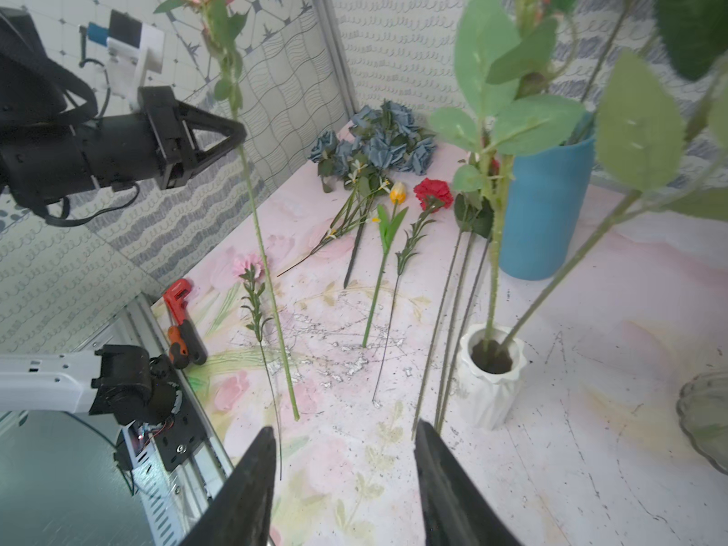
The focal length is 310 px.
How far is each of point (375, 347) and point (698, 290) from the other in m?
0.427

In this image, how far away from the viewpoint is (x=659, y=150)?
0.135 meters

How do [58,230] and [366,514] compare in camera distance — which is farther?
[58,230]

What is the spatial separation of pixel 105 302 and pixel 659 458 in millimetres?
945

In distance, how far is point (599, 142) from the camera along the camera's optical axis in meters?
0.148

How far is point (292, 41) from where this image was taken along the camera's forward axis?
0.697 metres

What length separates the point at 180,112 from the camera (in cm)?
28.7

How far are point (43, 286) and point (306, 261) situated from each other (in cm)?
51.4

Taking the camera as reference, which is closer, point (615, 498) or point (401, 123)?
point (615, 498)

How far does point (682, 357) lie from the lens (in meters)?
0.396

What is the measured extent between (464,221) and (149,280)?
2.321ft

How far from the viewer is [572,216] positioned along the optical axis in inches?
15.56

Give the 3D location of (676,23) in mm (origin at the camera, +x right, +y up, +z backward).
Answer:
(110, 82, -115)

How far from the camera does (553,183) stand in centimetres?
35.2

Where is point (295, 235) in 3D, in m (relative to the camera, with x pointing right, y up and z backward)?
(-0.155, 0.078, -0.664)

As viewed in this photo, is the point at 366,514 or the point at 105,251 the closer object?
the point at 366,514

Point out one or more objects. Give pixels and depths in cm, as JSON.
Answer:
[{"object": "white vase", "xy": [492, 378], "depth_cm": 26.1}]

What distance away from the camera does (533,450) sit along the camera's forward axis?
0.379 meters
